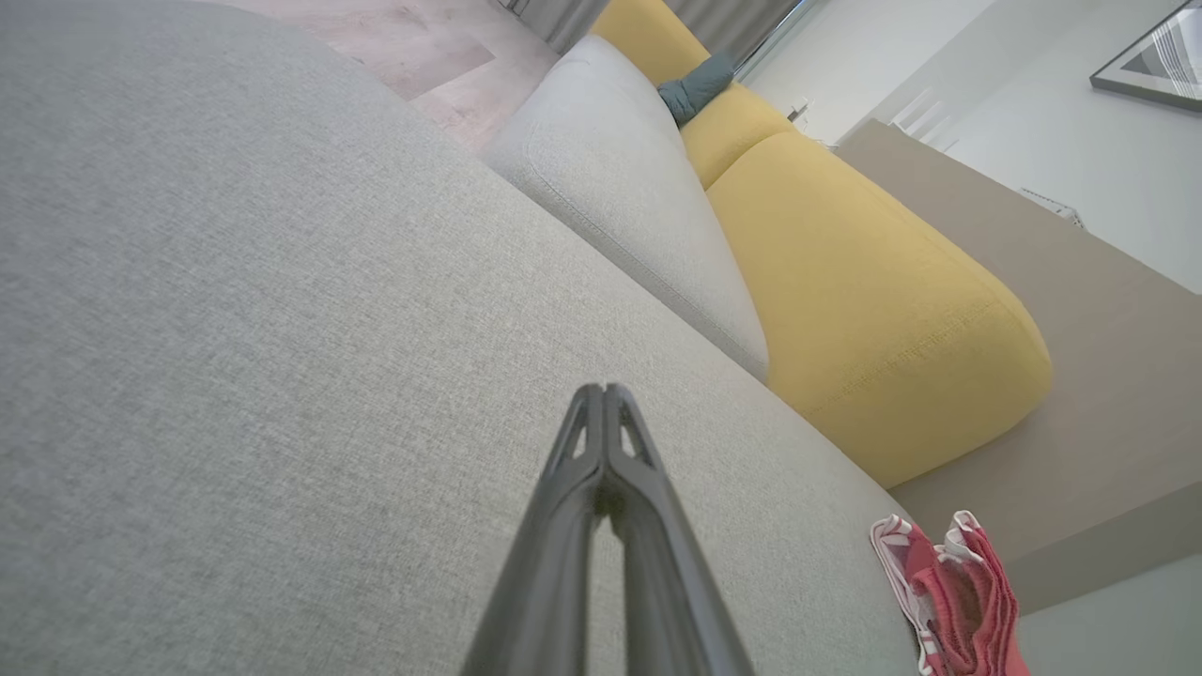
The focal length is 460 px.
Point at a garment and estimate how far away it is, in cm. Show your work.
Position in the image: (948, 591)
Opposite edges: (905, 616), (1006, 578)
Size in the image = √((1006 − 905)² + (616 − 578)²) = 108 px
Actual size ≈ 8.5 cm
Depth = focal length × actual size / size in the image = 460 × 8.5 / 108 = 36.2 cm
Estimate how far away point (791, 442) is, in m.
0.45
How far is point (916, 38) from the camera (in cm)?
167.5
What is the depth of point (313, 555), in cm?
14.1
